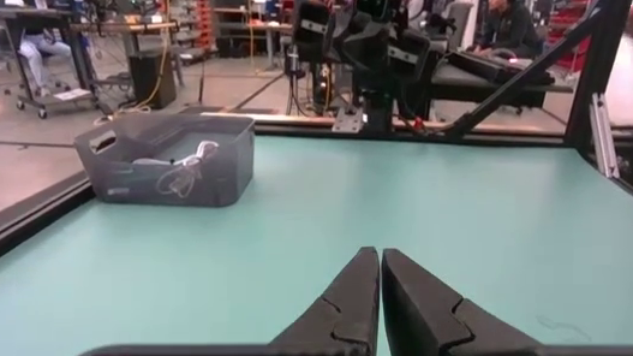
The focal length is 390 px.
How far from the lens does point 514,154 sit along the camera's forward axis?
0.544m

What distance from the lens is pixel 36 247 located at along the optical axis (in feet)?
1.202

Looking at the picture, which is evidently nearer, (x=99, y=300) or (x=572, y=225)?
(x=99, y=300)

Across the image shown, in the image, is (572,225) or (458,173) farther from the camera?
(458,173)

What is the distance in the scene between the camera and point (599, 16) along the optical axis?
58.8 cm

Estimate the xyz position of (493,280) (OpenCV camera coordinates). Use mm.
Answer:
(146, 85, 308)

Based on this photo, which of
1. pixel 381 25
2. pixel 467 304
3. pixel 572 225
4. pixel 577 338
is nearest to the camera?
pixel 467 304

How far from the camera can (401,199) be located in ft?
1.408

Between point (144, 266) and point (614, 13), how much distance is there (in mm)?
734

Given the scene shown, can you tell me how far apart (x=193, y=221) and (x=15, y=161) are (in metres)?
2.837

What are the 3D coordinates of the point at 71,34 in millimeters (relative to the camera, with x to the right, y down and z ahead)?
(-2079, -1219, 3514)

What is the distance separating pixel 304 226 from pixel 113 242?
17.6cm

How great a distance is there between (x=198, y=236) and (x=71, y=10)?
3.889 meters

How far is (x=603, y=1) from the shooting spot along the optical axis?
1.901ft

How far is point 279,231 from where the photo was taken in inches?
14.84

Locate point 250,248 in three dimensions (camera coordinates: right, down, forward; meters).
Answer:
(-0.059, 0.064, 0.354)

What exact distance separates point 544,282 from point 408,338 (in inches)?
11.49

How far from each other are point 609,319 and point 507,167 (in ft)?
0.881

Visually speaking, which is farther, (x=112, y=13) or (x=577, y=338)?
(x=112, y=13)

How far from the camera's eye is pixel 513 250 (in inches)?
13.48

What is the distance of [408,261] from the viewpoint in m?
0.094

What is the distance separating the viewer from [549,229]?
373 millimetres

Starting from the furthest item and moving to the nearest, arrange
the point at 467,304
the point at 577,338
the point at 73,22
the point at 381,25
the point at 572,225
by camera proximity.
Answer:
1. the point at 73,22
2. the point at 381,25
3. the point at 572,225
4. the point at 577,338
5. the point at 467,304
